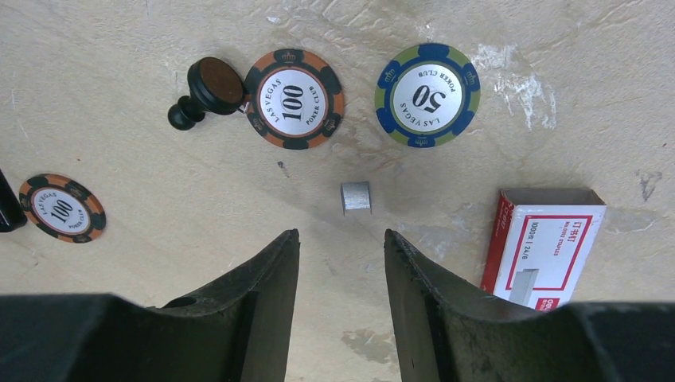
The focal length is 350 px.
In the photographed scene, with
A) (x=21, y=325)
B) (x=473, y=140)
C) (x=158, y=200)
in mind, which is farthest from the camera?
(x=158, y=200)

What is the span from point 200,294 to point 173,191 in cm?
9.6

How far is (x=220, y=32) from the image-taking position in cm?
12.6

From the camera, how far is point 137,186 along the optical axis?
0.163 meters

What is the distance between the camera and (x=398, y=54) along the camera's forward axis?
0.410ft

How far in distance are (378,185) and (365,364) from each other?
0.437 feet

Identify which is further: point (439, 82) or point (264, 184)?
point (264, 184)

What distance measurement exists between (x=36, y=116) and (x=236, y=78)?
95 mm

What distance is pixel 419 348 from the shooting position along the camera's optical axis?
85 mm

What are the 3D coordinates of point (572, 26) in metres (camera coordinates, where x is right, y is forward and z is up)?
(0.079, 0.119, 0.059)

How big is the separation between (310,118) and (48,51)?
10.5 centimetres

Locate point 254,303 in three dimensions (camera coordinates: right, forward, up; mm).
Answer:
(-21, 82, -26)

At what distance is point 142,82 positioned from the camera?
137mm

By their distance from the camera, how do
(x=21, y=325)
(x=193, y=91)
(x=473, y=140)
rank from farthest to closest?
(x=473, y=140) > (x=193, y=91) > (x=21, y=325)

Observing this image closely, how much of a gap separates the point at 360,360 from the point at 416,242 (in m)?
0.101

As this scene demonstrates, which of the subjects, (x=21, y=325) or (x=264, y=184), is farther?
(x=264, y=184)

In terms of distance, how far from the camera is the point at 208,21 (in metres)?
0.124

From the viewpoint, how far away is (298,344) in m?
0.217

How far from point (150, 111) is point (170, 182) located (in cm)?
3.4

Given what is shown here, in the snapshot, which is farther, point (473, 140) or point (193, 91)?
point (473, 140)

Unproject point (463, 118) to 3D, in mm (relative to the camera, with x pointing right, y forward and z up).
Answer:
(47, 134, 30)

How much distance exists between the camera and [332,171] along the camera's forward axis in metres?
0.153

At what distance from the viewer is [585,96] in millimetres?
130
